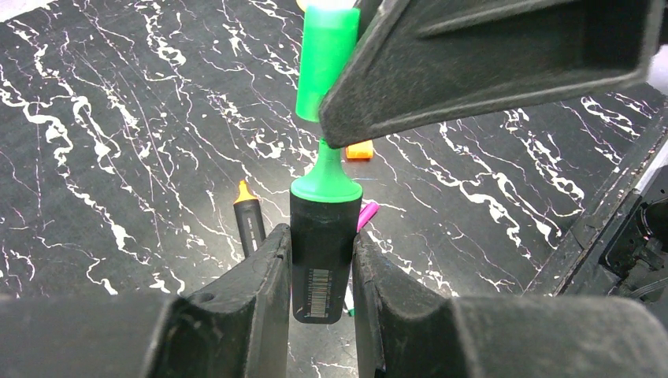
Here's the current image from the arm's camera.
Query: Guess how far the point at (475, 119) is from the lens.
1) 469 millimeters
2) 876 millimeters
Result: 1
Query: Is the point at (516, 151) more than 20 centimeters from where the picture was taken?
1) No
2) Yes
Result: 2
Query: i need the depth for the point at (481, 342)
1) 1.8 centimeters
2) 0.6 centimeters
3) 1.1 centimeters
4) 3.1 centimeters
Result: 4
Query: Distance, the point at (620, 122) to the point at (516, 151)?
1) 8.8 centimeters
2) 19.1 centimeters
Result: 2
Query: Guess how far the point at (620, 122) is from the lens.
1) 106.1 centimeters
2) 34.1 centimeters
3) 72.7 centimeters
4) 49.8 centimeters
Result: 4
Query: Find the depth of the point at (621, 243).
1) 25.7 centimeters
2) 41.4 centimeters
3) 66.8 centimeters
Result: 2
